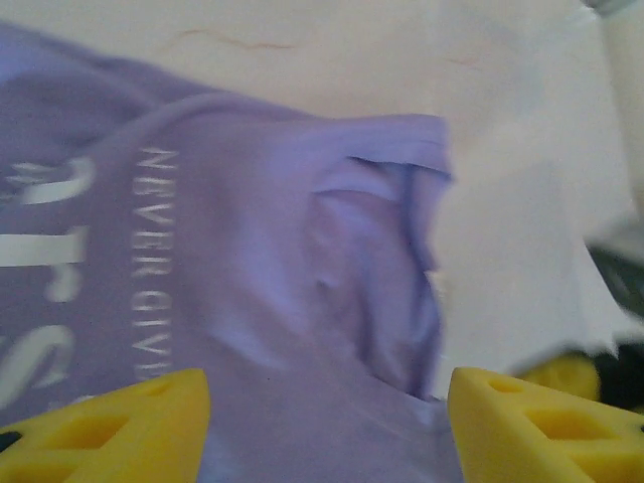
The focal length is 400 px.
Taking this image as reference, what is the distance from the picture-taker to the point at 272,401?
0.18 meters

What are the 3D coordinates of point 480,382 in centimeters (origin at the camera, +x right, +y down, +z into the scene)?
(3.2, 2.9, 8.0)

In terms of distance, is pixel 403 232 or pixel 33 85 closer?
pixel 33 85

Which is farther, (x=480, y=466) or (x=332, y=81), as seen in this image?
(x=332, y=81)

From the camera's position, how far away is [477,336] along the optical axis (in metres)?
0.32

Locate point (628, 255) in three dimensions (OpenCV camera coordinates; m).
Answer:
(0.128, 0.006, 0.164)

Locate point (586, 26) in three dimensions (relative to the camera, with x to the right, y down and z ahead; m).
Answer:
(0.415, -0.337, 0.616)

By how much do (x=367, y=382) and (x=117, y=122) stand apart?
18.2cm

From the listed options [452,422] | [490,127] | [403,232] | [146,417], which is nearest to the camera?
[146,417]

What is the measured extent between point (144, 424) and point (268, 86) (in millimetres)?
214

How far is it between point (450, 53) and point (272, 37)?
19.9 cm

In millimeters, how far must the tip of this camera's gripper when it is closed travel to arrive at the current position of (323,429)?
110

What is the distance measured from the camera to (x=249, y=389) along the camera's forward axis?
0.569 ft

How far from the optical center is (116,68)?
18.9cm

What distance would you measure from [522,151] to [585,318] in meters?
0.20

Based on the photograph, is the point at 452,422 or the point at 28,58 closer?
the point at 452,422

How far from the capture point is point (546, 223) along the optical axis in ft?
1.40

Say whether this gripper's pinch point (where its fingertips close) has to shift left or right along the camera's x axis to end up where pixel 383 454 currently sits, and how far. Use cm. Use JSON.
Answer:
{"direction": "right", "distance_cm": 3.1}

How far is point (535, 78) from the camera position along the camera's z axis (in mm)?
473

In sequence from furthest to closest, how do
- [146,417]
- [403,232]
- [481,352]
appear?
1. [481,352]
2. [403,232]
3. [146,417]

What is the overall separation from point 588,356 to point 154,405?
0.665ft

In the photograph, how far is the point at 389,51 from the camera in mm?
315

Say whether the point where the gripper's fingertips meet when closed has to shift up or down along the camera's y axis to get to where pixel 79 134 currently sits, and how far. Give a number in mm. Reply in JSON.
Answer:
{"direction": "up", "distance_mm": 82}

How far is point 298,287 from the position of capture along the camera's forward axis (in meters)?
0.20

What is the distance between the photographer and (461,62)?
377 mm

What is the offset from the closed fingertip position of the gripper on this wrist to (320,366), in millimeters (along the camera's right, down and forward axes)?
(-3, 28, 105)

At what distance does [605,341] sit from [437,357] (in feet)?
1.17
